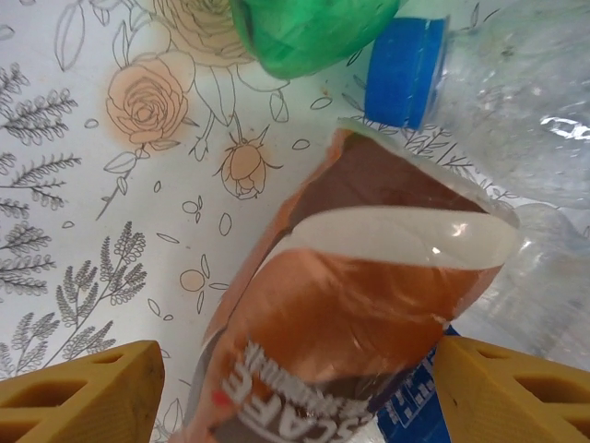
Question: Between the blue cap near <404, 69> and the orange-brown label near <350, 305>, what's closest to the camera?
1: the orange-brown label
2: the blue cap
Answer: 1

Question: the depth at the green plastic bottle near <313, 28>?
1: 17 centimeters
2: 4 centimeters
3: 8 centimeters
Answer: 3

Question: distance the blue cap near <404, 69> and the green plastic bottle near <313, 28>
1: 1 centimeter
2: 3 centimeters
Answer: 2

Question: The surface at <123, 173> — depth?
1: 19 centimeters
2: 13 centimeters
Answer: 2

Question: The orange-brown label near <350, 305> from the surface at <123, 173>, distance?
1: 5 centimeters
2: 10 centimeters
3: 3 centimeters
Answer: 2

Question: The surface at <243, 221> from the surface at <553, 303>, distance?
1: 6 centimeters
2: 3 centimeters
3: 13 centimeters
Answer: 3

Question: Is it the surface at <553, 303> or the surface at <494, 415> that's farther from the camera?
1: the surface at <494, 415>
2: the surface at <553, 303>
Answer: 2

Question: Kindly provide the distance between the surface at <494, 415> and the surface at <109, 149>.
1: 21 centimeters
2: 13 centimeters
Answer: 2

